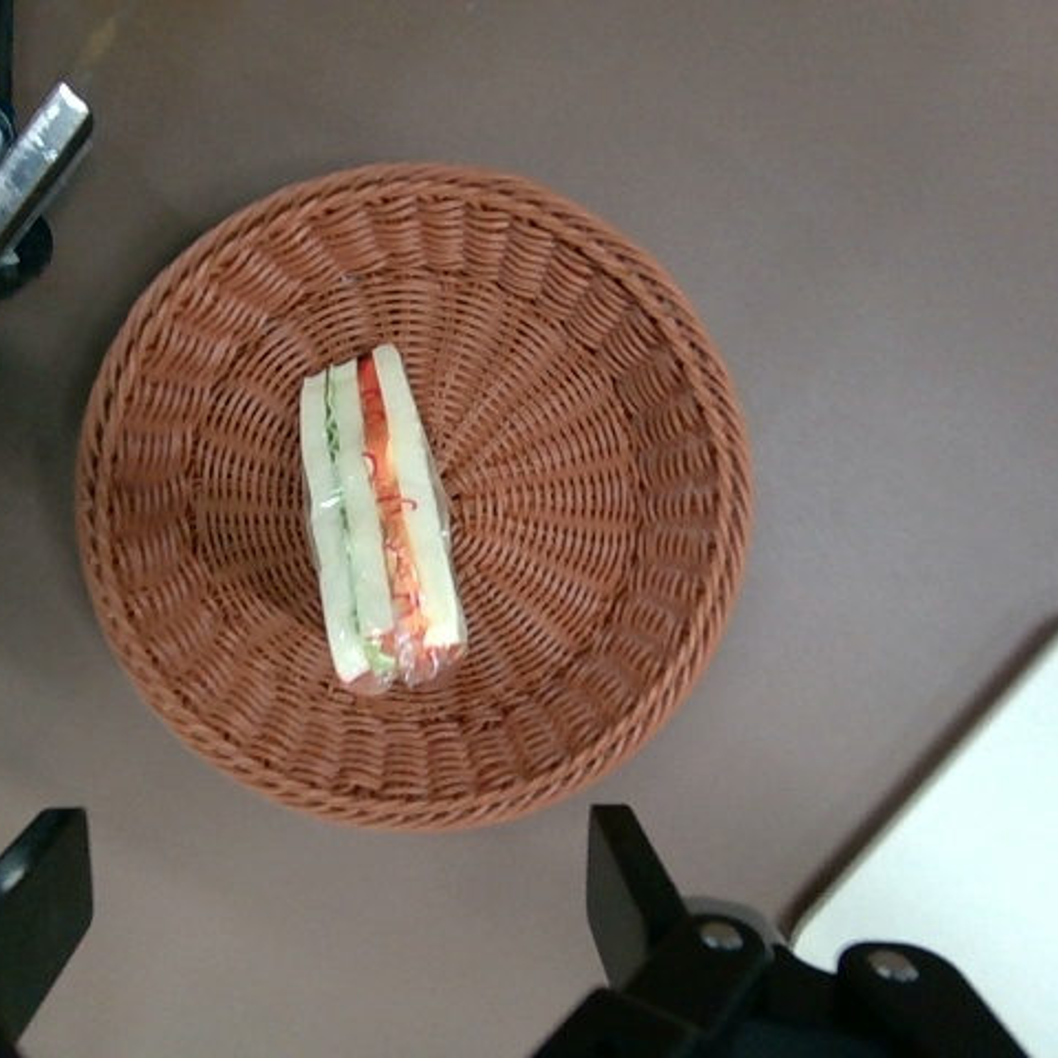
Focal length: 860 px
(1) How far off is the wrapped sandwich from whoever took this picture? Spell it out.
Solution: thirteen inches
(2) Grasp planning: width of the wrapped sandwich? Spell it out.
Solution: two inches
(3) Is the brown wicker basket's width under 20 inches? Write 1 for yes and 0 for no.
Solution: 1
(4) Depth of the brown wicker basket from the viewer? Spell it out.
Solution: sixteen inches
